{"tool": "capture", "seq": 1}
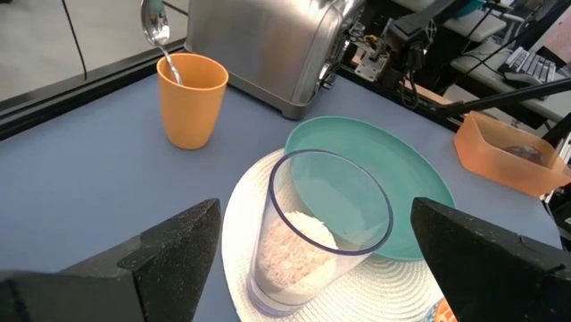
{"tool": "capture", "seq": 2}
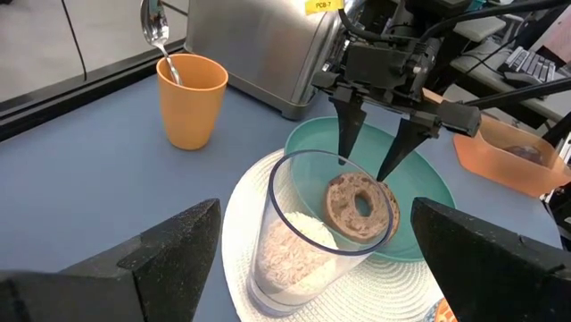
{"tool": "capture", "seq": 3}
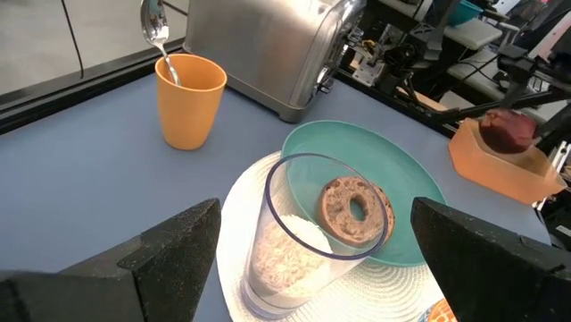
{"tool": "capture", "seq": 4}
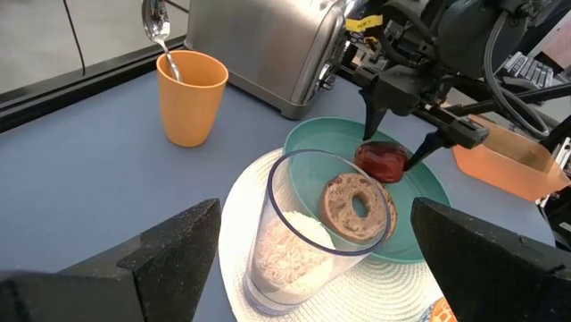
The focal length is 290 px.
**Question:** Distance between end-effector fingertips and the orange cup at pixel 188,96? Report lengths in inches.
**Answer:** Around 10.3 inches.

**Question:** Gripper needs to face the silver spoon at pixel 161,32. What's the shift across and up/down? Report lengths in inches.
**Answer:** 6.0 inches to the left, 3.3 inches up.

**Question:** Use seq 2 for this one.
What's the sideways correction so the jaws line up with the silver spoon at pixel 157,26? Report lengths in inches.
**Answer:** 6.0 inches to the left.

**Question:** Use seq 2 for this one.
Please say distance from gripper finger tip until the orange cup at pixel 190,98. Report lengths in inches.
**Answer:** Around 10.2 inches.

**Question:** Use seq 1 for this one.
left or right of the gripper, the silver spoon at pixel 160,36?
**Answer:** Left.

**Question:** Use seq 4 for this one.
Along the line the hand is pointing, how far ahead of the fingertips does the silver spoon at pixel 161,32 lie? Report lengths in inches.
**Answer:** Around 10.0 inches.

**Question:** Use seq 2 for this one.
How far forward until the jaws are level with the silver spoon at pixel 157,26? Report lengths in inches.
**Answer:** Around 9.8 inches.

